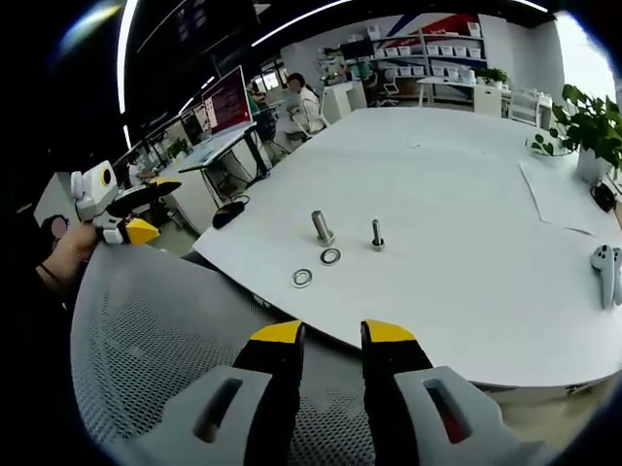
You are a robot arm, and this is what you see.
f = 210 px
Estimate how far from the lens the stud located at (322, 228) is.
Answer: 0.347 metres
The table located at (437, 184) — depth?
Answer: 0.403 metres
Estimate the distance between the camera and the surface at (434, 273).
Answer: 0.263 metres
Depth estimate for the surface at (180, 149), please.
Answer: 2.291 metres
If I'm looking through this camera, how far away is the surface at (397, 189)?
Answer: 0.426 metres
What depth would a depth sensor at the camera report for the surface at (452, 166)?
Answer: 0.439 metres
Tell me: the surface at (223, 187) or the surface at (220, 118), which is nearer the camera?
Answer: the surface at (220, 118)
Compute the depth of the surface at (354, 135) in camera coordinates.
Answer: 0.764 metres
